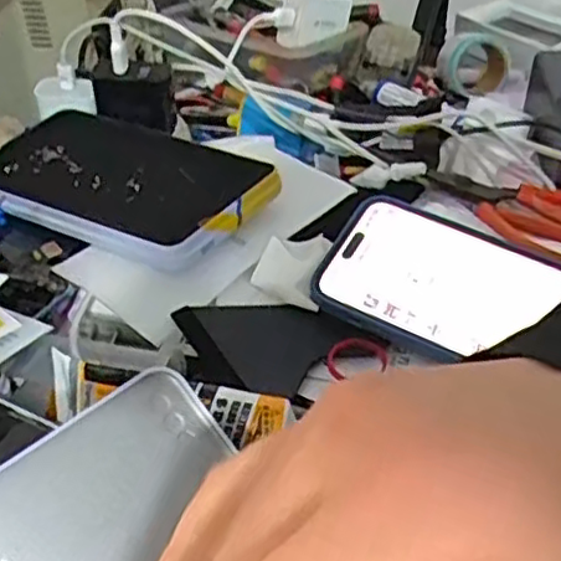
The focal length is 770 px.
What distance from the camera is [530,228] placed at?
46.3 centimetres

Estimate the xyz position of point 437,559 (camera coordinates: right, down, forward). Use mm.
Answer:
(24, 42, 111)

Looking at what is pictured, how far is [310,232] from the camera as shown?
0.447 meters

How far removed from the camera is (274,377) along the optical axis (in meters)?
0.387

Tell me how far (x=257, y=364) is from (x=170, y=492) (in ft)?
0.355

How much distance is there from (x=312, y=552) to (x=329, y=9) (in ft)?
1.925

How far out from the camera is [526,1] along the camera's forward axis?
751 millimetres

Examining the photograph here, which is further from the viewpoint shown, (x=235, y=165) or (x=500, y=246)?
(x=235, y=165)

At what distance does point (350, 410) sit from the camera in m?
0.136

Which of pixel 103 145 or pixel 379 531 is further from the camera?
pixel 103 145

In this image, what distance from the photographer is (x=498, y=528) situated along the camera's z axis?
11.2 cm

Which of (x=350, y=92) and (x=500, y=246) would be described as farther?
(x=350, y=92)

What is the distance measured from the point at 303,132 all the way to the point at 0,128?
215 millimetres

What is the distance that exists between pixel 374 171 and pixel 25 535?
1.123ft

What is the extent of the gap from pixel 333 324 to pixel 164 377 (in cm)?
12.6

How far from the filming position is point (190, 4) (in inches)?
28.53

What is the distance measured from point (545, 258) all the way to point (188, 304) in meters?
0.194

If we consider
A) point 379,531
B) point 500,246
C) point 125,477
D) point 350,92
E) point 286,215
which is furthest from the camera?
point 350,92

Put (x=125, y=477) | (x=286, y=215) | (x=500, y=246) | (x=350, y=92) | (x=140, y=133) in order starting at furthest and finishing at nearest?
(x=350, y=92) > (x=140, y=133) > (x=286, y=215) > (x=500, y=246) > (x=125, y=477)

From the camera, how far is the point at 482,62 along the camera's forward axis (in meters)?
0.680

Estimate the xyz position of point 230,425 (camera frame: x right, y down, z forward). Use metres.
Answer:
(-0.022, 0.064, 0.335)

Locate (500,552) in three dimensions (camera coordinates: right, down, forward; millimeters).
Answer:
(34, 42, 112)

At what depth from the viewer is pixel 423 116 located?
538 millimetres
